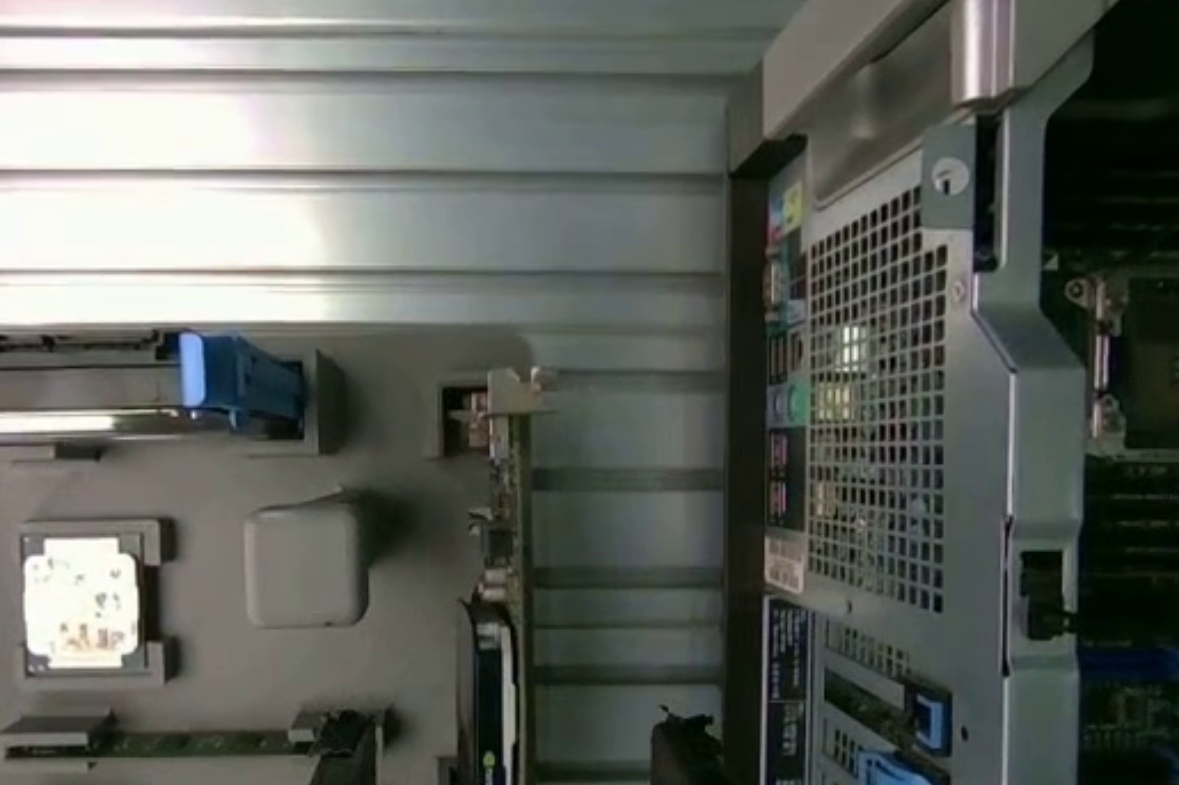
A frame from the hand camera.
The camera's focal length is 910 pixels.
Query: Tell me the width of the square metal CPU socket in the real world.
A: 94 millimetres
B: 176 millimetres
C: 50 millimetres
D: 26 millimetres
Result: C
